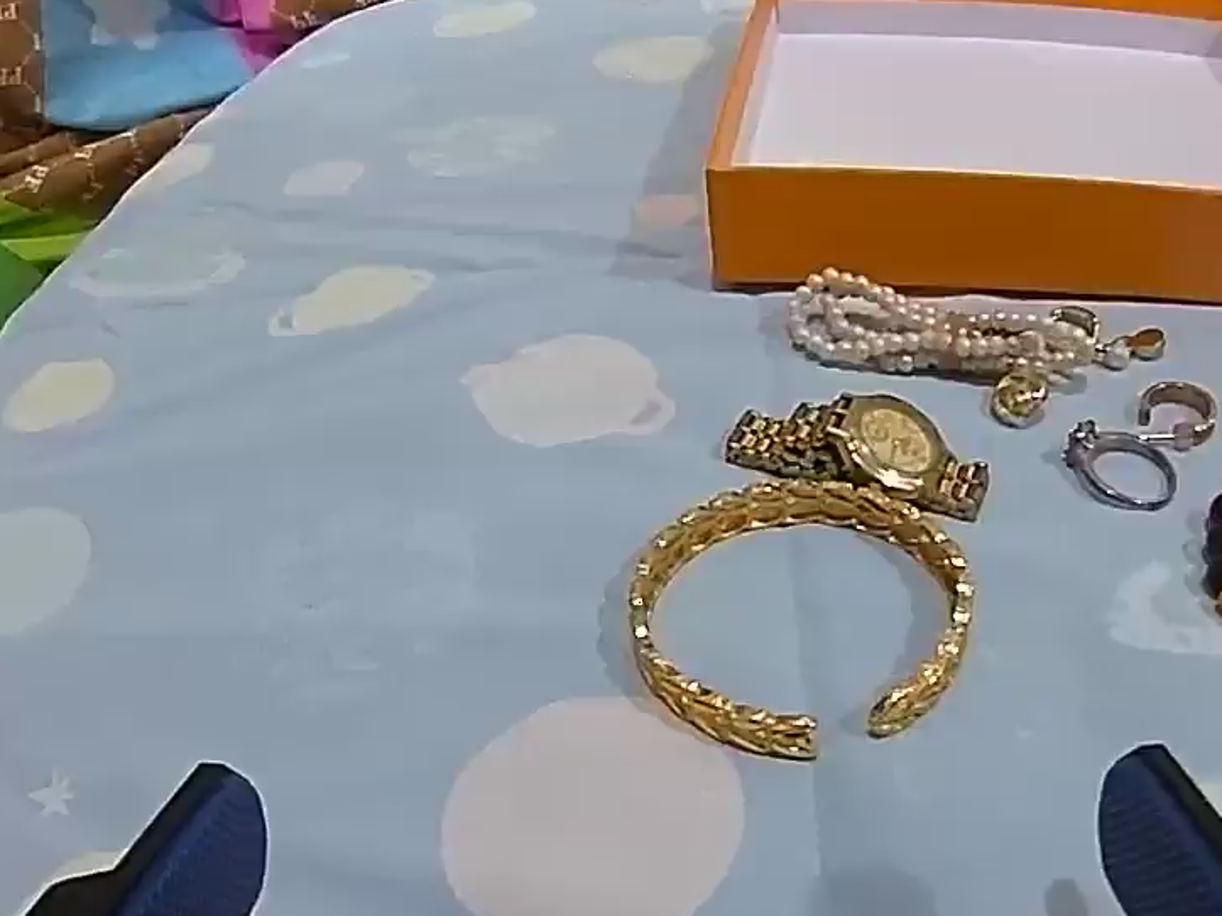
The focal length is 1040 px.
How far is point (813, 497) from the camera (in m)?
0.197
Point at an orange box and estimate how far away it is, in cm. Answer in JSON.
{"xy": [923, 127], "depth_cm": 32.9}
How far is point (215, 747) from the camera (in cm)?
16.7
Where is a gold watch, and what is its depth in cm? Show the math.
Pixel: (876, 440)
Edges: (745, 414), (988, 472)
Apparent size = sqrt((988 - 745)^2 + (472 - 414)^2) = 250 px
Physical size ≈ 5.2 cm
Distance = focal length * physical size / apparent size = 1040 * 5.2 / 250 = 21.6 cm
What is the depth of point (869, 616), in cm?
17.9
